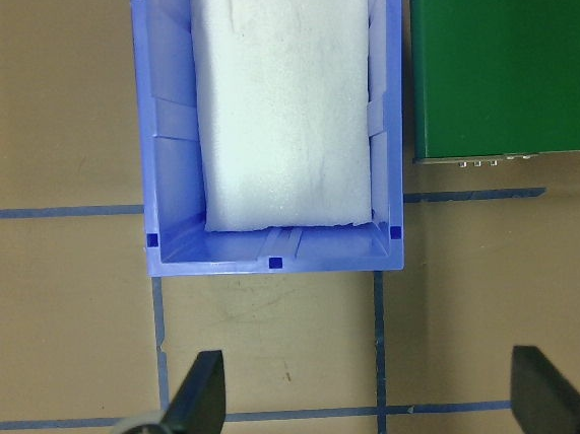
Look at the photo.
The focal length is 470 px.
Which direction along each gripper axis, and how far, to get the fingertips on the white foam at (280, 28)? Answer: left by 6.1 centimetres, up by 18.2 centimetres, forward by 32.1 centimetres
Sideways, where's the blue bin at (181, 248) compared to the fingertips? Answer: left by 14.1 centimetres
